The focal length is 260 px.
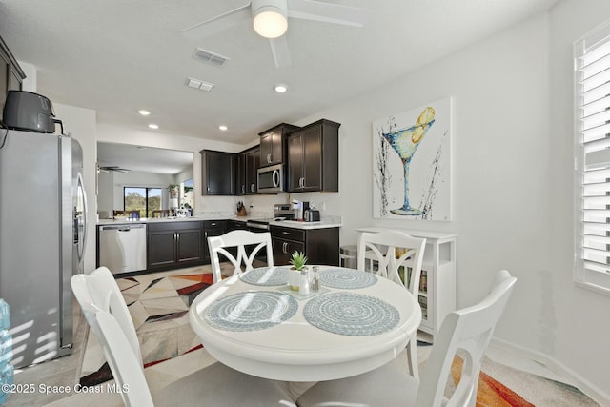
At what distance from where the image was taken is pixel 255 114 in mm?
3914

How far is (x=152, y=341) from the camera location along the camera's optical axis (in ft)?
7.20

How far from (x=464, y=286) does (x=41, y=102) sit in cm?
388

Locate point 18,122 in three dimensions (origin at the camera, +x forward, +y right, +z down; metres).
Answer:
(2.01, -2.24, -0.63)

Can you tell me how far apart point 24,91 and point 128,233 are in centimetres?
245

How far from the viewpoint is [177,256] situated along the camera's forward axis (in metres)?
4.59

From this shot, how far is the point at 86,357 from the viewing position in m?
2.00

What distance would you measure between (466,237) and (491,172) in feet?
1.89

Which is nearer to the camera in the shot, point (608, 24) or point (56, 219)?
point (608, 24)

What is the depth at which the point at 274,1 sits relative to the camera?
1.28m

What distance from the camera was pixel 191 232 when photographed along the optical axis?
475cm

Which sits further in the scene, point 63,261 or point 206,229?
point 206,229

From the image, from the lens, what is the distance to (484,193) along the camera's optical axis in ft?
7.00

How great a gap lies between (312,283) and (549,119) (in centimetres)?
203

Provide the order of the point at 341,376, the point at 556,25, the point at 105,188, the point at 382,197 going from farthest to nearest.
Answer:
the point at 105,188 → the point at 382,197 → the point at 556,25 → the point at 341,376

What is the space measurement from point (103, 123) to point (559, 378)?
610 cm

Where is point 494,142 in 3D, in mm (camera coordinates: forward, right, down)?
(2084, 1532, -494)

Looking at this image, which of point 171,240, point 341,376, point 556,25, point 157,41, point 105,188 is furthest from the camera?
point 105,188

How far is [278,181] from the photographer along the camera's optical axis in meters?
4.05

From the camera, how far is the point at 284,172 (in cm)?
400

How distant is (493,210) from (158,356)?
9.48 feet

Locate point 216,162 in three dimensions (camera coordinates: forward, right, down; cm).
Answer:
(528, -181, -84)

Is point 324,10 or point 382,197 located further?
point 382,197
